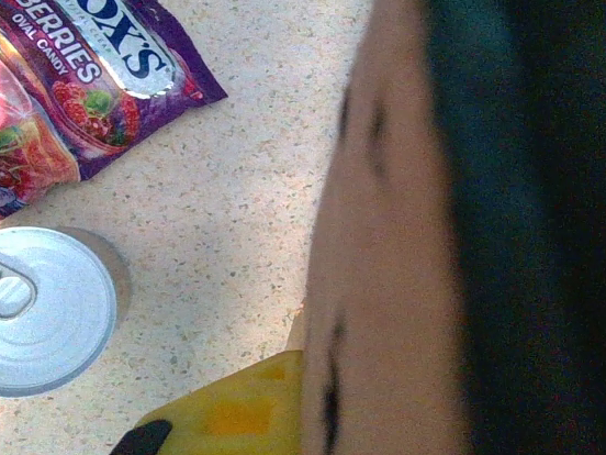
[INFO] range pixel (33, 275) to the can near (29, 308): 15 mm
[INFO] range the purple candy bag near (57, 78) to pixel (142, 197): 77 mm
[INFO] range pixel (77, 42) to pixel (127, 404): 205 mm
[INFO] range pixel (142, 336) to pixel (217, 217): 85 mm
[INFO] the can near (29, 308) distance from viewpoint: 190 mm
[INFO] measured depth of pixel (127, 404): 256 mm
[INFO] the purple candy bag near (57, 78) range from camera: 219 mm
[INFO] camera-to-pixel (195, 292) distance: 268 mm
